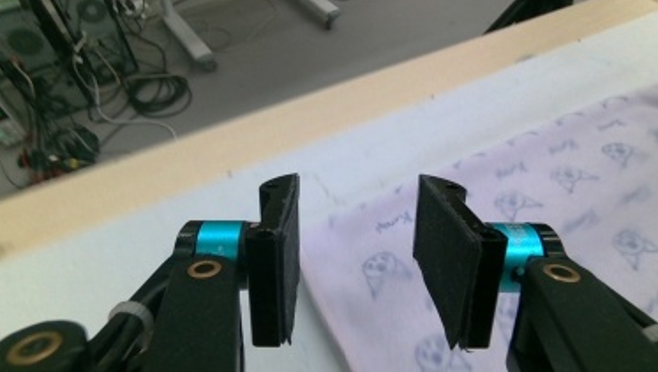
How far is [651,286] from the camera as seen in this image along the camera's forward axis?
0.800ft

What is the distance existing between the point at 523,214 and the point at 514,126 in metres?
0.10

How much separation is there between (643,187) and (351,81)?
0.26m

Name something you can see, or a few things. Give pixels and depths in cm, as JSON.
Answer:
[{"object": "printed towel", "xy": [567, 189], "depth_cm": 29.2}]

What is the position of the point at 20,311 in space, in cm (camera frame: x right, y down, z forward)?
(-19.0, 7.7, 22.9)

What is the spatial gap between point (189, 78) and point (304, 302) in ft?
4.54

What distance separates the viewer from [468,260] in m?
0.08

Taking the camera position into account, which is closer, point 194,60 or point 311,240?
point 311,240

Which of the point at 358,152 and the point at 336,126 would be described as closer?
the point at 358,152

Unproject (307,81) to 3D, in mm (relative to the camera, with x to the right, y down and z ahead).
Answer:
(-80, -386, 1422)

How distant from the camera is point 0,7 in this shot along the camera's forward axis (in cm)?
107.7

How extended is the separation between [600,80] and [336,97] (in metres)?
0.26

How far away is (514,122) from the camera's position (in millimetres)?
339

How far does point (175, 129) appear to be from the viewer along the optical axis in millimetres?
1264

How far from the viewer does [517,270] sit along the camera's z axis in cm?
7.8

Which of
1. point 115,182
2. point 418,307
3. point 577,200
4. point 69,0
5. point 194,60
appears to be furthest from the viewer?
point 194,60

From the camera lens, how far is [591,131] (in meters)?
0.33

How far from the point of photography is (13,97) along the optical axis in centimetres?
126.8
